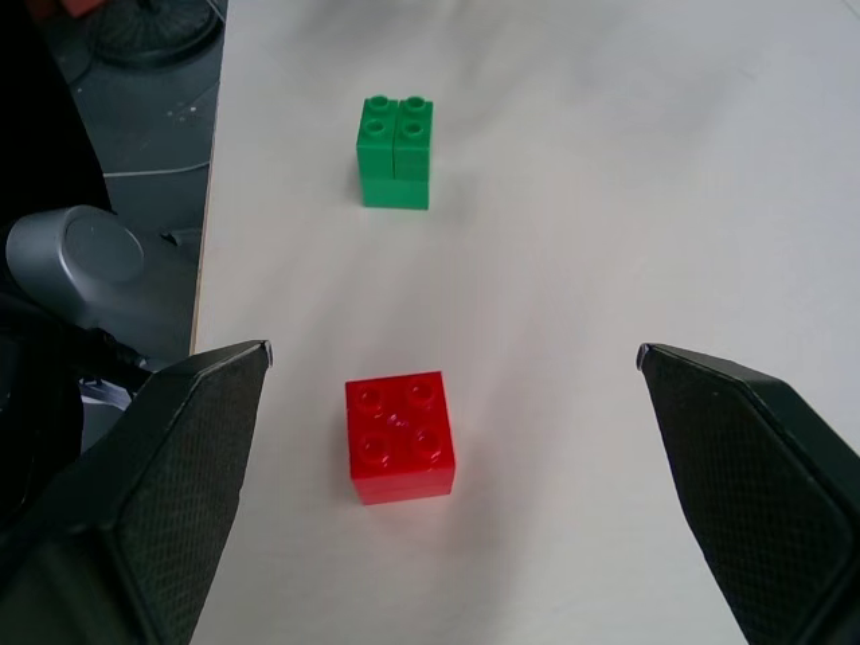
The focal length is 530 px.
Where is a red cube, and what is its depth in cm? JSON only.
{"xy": [398, 429], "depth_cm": 15.7}
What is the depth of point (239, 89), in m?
0.296
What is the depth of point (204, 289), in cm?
22.8
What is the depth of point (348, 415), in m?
0.158
